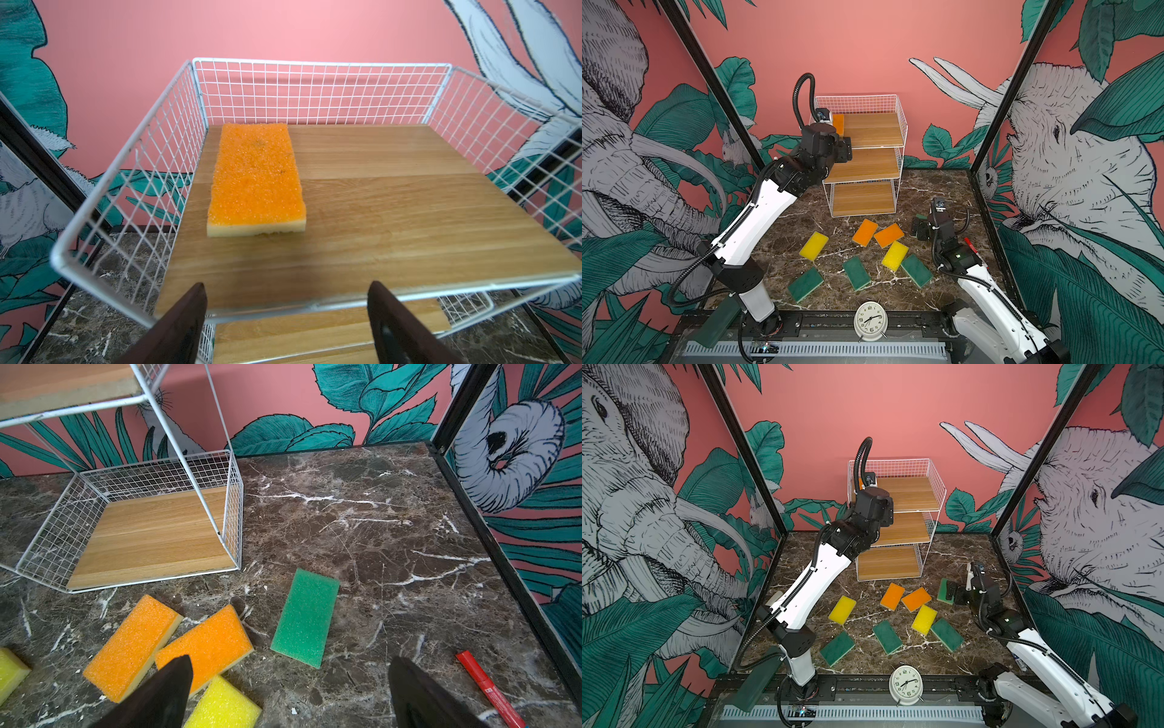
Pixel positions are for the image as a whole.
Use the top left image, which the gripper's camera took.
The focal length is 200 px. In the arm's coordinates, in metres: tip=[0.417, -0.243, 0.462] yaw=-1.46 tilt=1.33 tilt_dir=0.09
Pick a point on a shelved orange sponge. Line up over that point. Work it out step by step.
Shelved orange sponge: pixel (256, 175)
Where the gripper would land: (278, 319)
Offset right in the picture: about -0.020 m
Offset up in the picture: about 0.083 m
Picture right, in the arm's axes = (cos(yaw), sin(yaw)) = (cos(-1.46), sin(-1.46)) = (0.111, -0.994)
Picture up, in the arm's axes = (-sin(yaw), cos(yaw)) = (0.994, 0.111)
Move = offset right * picture right + offset up * picture up = -0.020 * (0.111, -0.994) + 0.083 * (0.994, 0.111) = (0.080, 0.029) m
Goal = tip + move = (0.417, -0.243) + (0.080, 0.029) = (0.497, -0.214) m
Length of the move = sqrt(0.080^2 + 0.029^2) = 0.085 m
Already lined up (within 0.02 m)? 0.085 >= 0.02, so no
